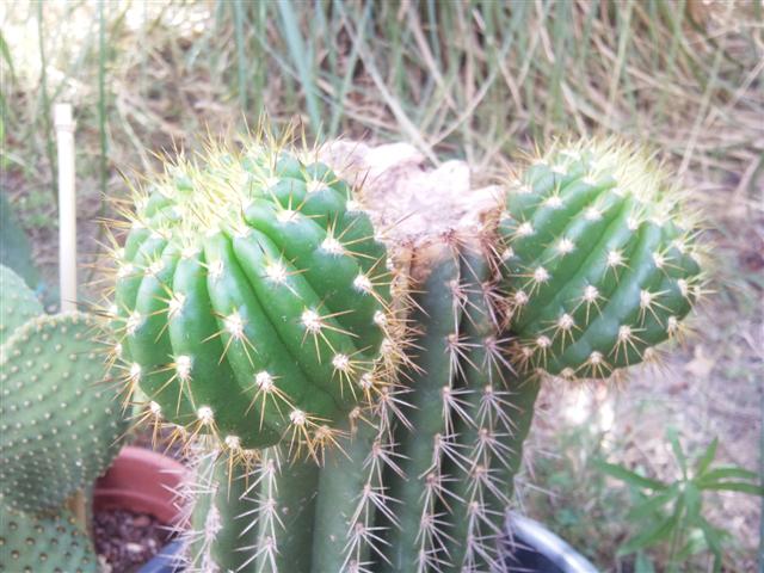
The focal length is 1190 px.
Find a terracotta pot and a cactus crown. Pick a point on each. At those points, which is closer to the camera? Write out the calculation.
Terracotta pot: pixel (141, 484), depth ≈ 61.9 cm
Cactus crown: pixel (253, 297), depth ≈ 36.8 cm
Comparison: 36.8 < 61.9
Closer to the camera: cactus crown
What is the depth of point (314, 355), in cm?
37.2
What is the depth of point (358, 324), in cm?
38.3
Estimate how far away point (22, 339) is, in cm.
49.9
